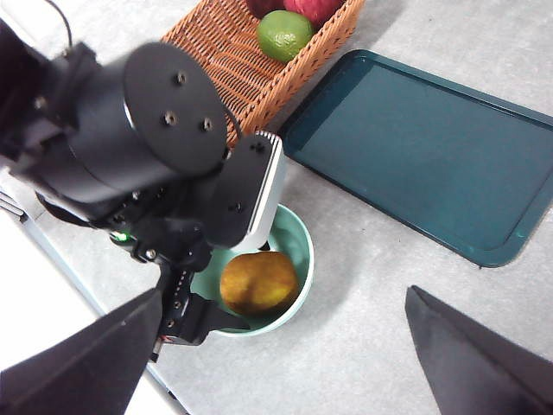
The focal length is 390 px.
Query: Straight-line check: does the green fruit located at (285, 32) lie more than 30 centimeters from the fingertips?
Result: yes
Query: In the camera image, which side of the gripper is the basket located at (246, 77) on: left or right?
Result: left
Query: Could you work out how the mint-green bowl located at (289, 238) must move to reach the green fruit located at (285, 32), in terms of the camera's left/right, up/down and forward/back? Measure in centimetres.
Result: 0.3 to the left; 22.7 up; 7.8 forward
